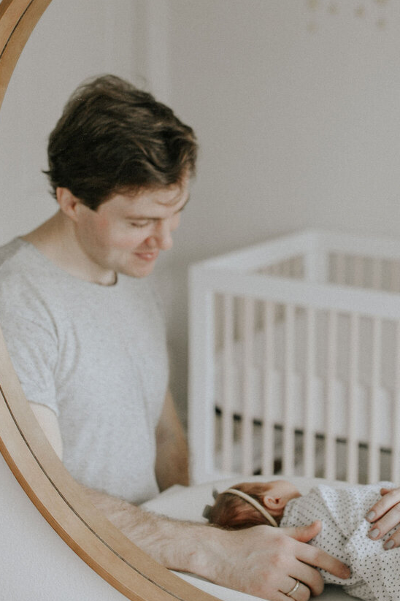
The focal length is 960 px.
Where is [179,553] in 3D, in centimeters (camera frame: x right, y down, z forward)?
(-3, 35, 139)

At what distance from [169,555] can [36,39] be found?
75 centimetres

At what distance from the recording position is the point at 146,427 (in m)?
1.45

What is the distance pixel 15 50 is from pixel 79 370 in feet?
1.58

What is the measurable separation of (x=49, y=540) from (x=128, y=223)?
0.47 meters

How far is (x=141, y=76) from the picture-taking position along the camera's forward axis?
1354 millimetres

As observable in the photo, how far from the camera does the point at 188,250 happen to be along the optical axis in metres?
1.39

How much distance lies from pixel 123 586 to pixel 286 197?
1.83 feet

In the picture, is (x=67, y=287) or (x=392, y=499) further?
(x=67, y=287)

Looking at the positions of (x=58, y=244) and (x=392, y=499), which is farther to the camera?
(x=58, y=244)

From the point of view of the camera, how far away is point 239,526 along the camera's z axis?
1.35 m

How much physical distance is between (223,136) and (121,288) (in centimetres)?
28

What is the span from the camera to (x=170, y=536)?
1407 mm

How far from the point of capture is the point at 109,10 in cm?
134

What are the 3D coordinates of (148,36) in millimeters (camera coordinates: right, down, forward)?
(-74, -372, 1335)

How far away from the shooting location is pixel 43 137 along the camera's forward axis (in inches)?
56.1

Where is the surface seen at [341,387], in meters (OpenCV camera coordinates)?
(0.18, 0.11, 1.26)

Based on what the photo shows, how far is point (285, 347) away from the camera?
1.33 meters

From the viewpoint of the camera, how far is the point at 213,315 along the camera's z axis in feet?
4.59

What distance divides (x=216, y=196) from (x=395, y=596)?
560 mm
